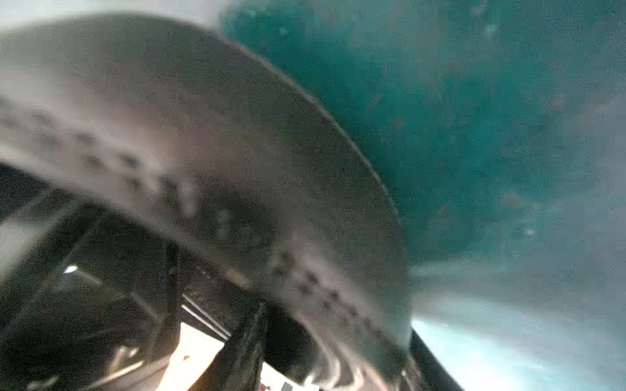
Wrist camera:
Operator: Let me know the depth of point 419,343.
(A) 6.3 cm
(B) 13.6 cm
Robot: (A)
Operator: Estimate the distance from the camera to point 401,361.
(A) 6.4 cm
(B) 4.5 cm
(C) 3.2 cm
Robot: (A)
Operator: Tell me how far into the scene point 235,338 sits, measured from the camera.
(A) 13.1 cm
(B) 6.4 cm
(C) 55.6 cm
(D) 27.0 cm
Robot: (B)
Operator: ok so point 245,351 and point 273,309, which one is further away from the camera in this shot
(A) point 273,309
(B) point 245,351
Robot: (A)
